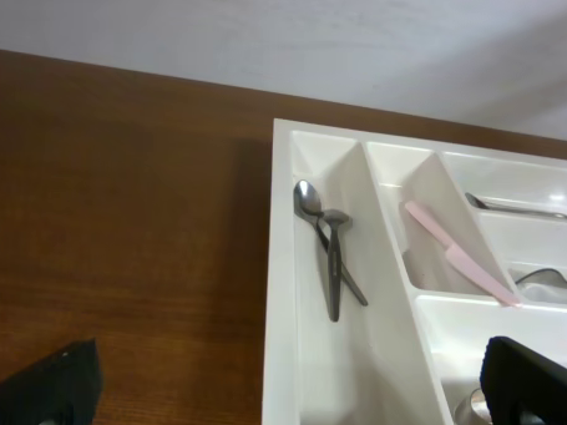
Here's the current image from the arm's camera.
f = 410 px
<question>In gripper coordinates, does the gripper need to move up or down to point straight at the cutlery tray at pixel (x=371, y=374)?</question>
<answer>down</answer>
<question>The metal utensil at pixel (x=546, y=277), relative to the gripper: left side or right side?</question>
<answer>right</answer>
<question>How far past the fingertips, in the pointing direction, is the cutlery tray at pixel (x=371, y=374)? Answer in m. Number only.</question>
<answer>0.126</answer>
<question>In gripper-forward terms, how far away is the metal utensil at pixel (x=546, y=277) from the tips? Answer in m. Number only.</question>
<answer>0.218</answer>
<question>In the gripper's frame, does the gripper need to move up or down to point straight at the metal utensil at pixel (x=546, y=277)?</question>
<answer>down</answer>
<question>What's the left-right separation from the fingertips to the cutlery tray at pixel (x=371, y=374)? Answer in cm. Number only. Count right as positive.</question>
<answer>5.3</answer>
